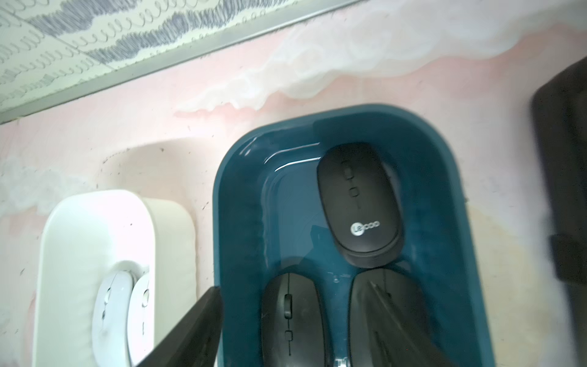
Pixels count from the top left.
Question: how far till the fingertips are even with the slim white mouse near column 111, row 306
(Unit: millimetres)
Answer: 86 mm or so.

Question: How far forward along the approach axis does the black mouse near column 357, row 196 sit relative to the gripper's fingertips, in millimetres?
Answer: 77 mm ahead.

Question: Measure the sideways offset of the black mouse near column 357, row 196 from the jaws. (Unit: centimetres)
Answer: That's 5.2 cm right.

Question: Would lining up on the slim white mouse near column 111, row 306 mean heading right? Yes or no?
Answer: no

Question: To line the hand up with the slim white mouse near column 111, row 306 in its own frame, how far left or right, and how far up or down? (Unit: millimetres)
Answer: It's 207 mm left and 139 mm down.

